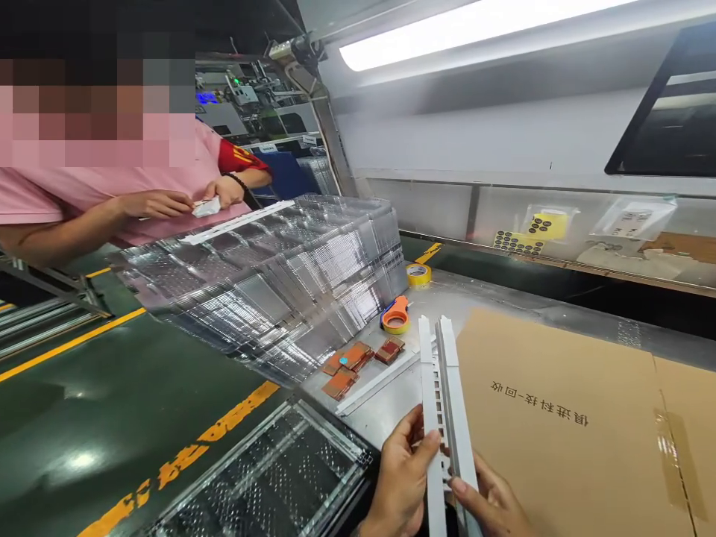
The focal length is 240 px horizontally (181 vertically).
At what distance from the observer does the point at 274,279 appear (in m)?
0.483

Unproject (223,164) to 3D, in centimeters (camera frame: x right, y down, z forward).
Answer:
(-40.0, -42.0, 79.8)

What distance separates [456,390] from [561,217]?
55.7 cm

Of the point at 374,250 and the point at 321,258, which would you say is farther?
the point at 374,250

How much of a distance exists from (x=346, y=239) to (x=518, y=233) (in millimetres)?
483

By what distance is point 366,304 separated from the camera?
3.303 feet

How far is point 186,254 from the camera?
60.7 cm

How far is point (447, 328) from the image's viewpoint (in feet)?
1.139

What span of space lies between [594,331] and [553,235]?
1.284 feet

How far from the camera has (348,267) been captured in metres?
0.606

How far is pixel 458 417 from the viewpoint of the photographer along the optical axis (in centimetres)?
28.7

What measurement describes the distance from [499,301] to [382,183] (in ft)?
2.197

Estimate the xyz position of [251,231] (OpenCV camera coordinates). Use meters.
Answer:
(-0.284, -0.135, 0.706)

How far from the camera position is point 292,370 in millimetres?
637

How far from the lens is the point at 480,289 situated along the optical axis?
0.804 meters

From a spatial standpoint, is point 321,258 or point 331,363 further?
point 331,363

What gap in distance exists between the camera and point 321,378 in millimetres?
678

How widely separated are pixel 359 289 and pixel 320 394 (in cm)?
36.8

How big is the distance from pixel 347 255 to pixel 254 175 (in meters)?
0.494

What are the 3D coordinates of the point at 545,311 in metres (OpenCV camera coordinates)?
(0.599, 0.184, 0.670)
